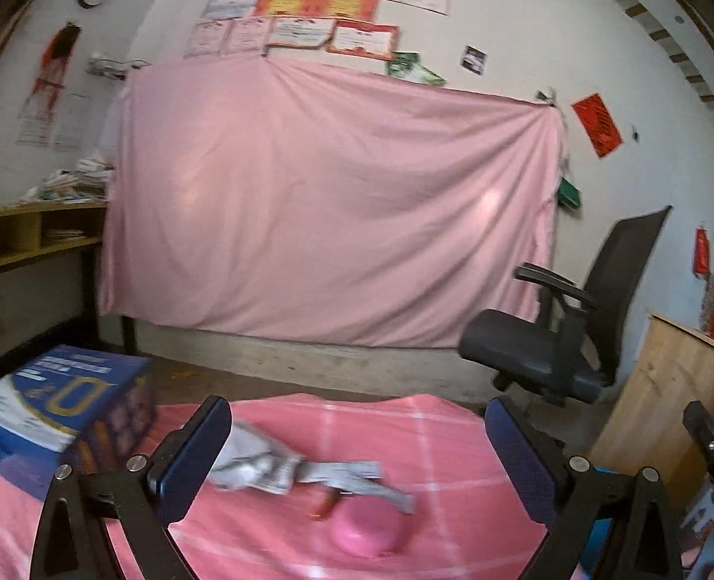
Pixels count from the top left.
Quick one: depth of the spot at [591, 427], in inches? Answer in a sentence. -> The camera sees the spot at [591, 427] at a depth of 43.4 in.
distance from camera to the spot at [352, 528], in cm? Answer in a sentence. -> In this image, the depth of the spot at [352, 528] is roughly 16.4 cm.
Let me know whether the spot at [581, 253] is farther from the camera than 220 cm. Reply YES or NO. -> NO
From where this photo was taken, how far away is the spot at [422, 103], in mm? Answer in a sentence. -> The depth of the spot at [422, 103] is 988 mm.
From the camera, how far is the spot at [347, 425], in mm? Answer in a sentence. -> In this image, the depth of the spot at [347, 425] is roughly 296 mm.
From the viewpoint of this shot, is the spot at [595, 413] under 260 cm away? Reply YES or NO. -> YES
